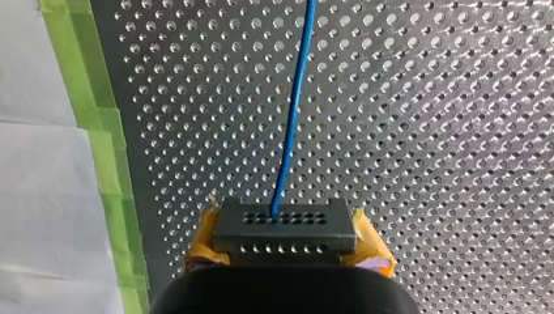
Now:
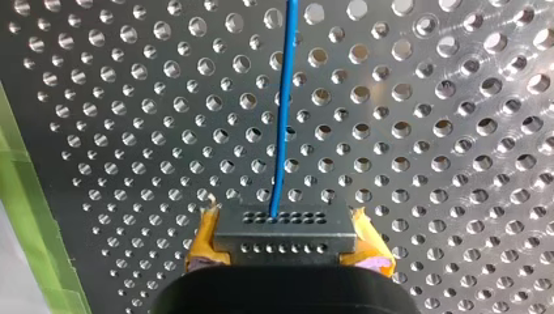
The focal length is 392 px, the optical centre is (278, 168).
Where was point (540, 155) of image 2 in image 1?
[399, 208]
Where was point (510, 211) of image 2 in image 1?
[388, 232]
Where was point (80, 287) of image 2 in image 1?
[146, 272]
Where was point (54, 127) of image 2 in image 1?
[153, 182]
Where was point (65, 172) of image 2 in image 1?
[154, 206]
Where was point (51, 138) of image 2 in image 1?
[150, 188]
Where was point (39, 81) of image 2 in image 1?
[151, 160]
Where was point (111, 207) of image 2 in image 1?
[178, 225]
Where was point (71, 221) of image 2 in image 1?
[150, 233]
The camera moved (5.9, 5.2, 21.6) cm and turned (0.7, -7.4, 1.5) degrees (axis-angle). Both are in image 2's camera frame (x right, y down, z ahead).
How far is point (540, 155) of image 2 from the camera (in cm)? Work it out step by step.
Same point in image 1: (399, 208)
Lens distortion: small
Without the rotation = (399, 208) rotated by (-0.7, 7.4, -1.5) degrees = (458, 211)
Shift in x = 458 - 540 = -82 px
Pixels from centre = 458 - 278 = 180 px
Depth = (focal length × move right - pixels from centre × move ahead) / shift = (392 × 5.9 - 180 × 21.6) / (-82) = (2312.8 - 3888) / (-82) = -1575.2 / (-82) = 19.2 cm
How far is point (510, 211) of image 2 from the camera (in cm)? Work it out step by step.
Same point in image 1: (388, 232)
Lens distortion: small
Without the rotation = (388, 232) rotated by (-0.7, 7.4, -1.5) degrees = (447, 236)
Shift in x = 447 - 510 = -63 px
Pixels from centre = 447 - 278 = 169 px
Depth = (focal length × move right - pixels from centre × move ahead) / shift = (392 × 5.9 - 169 × 21.6) / (-63) = (2312.8 - 3650.4) / (-63) = -1337.6 / (-63) = 21.2 cm
